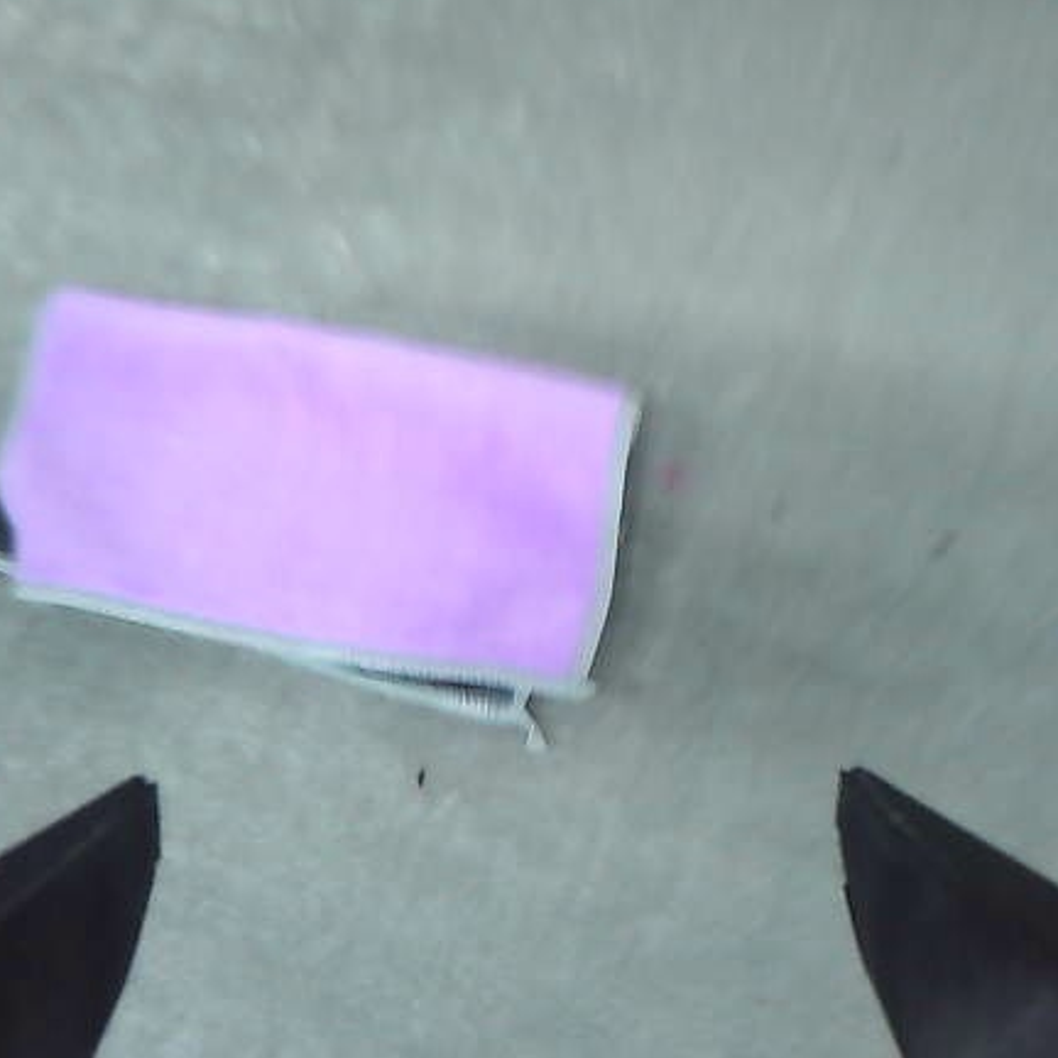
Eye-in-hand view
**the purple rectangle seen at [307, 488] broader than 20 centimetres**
no

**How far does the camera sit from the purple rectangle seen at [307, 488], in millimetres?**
about 394 millimetres

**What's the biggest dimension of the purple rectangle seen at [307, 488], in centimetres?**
about 22.7 centimetres

